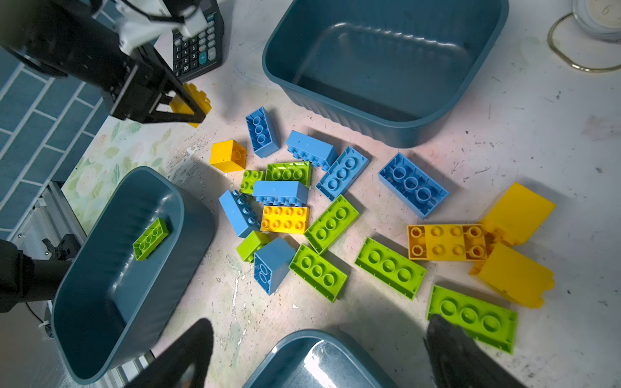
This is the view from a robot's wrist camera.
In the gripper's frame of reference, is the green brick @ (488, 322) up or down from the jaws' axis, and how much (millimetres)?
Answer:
Down by 82 millimetres
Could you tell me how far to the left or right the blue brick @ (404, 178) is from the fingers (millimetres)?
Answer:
Right by 97 millimetres
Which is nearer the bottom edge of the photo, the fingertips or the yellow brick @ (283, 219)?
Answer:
The fingertips
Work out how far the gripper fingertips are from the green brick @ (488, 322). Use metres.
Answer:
0.182 metres
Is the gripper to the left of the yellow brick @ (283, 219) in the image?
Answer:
No
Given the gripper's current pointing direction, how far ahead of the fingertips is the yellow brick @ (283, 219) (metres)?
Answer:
0.180 metres
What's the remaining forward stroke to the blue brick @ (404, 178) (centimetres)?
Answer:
15.6 centimetres
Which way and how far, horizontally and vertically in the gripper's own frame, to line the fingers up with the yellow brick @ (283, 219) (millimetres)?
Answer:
Left by 38 millimetres and down by 56 millimetres
